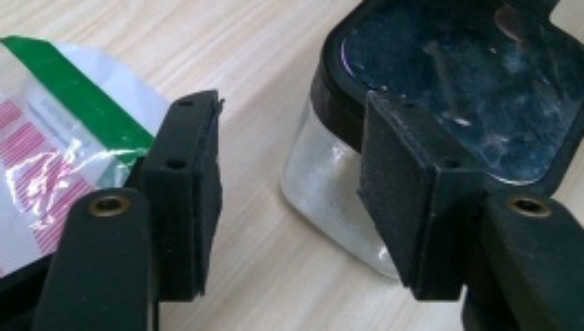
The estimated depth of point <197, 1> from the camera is 25.1 cm.
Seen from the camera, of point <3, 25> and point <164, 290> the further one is point <3, 25>.
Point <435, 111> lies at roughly 13.1 cm from the camera.
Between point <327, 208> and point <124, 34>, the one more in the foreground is point <327, 208>.
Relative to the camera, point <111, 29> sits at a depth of 23.1 cm.
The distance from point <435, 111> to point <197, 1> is 16.7 cm.
